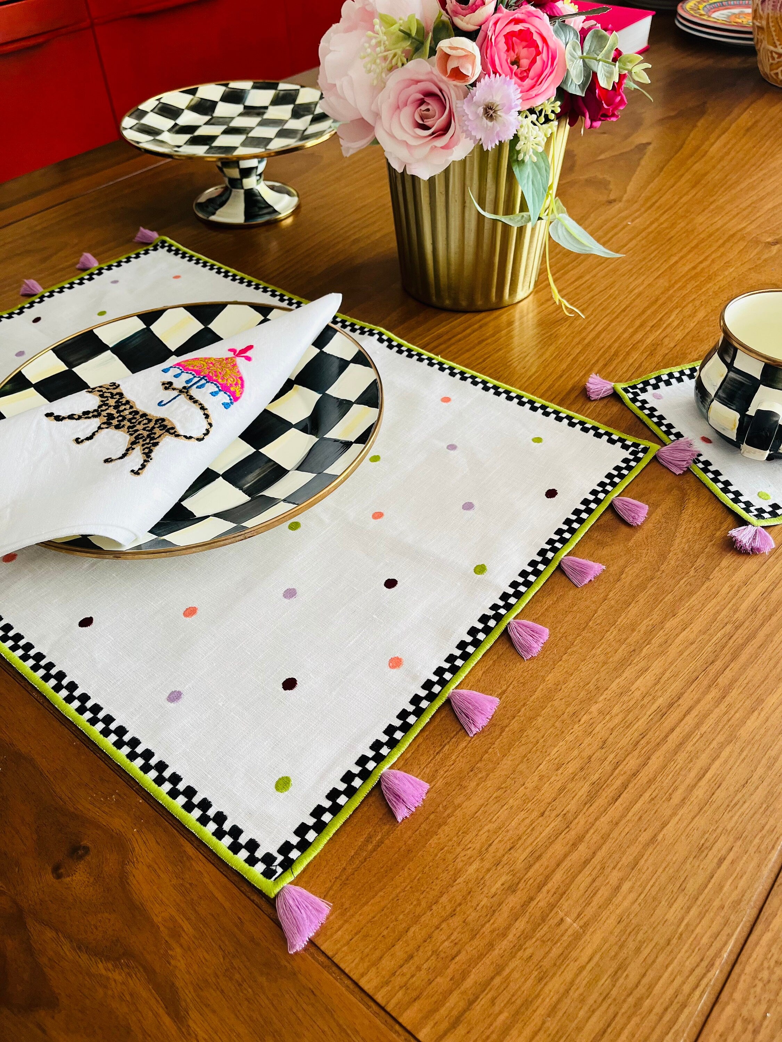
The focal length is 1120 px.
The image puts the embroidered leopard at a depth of 85.8 centimeters.
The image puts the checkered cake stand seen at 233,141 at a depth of 123.4 centimeters.
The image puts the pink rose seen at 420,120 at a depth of 87.7 centimeters.
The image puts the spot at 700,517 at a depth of 85.1 centimeters.
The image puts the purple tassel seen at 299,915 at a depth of 65.9 centimeters.
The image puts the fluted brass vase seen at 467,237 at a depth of 100.9 centimeters.
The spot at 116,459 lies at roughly 82.7 centimeters from the camera.
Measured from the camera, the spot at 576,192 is 123.7 centimeters away.
